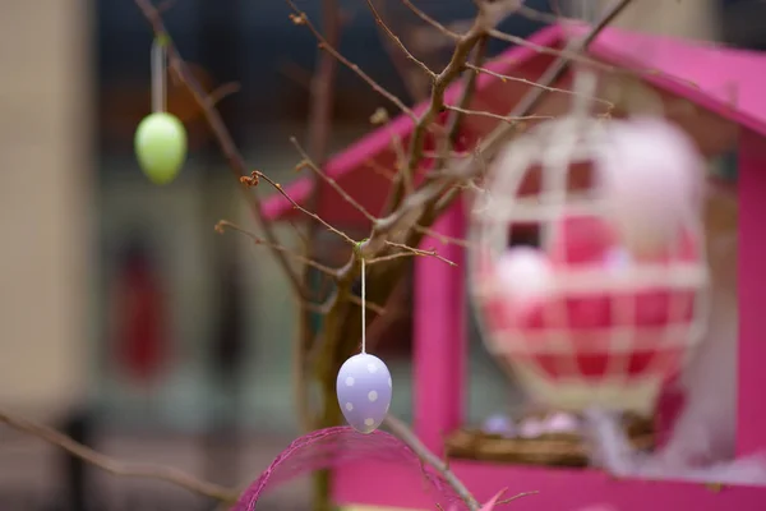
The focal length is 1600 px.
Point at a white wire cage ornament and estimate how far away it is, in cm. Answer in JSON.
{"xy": [593, 262], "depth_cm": 145.0}
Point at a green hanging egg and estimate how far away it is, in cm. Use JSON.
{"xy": [161, 147], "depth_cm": 134.1}
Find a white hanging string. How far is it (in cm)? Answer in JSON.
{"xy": [363, 308], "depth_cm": 101.1}
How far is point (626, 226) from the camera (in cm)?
139.2
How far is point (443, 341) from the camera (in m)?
1.515
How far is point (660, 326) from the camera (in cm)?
145.3
